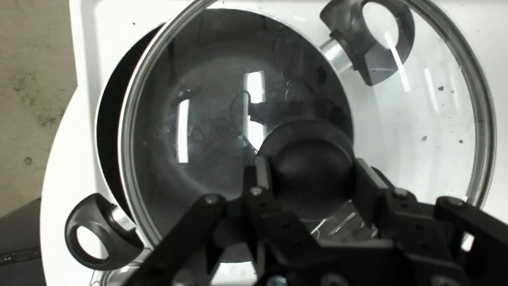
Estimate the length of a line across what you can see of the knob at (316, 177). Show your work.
True span ≈ 5.6 cm
Endpoints: (293, 121), (332, 214)
Span in pixels = √((332 − 293)² + (214 − 121)²) = 101 px
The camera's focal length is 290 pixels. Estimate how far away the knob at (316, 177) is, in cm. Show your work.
Depth = focal length × true span / span in pixels = 290 × 5.6 / 101 = 16.1 cm
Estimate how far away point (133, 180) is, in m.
0.22
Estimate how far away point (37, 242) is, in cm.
65.2
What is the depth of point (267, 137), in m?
0.17
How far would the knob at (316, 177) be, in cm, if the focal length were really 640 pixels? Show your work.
Depth = focal length × true span / span in pixels = 640 × 5.6 / 101 = 35.5 cm
